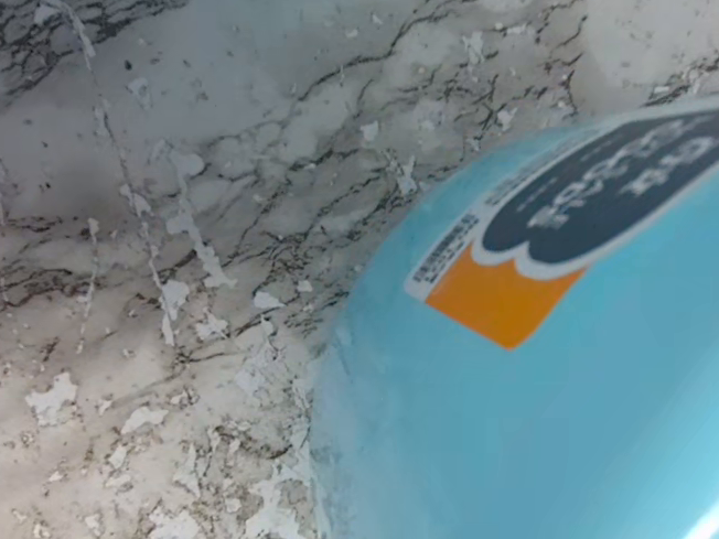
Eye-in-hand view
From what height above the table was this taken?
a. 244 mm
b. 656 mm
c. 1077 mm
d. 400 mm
a

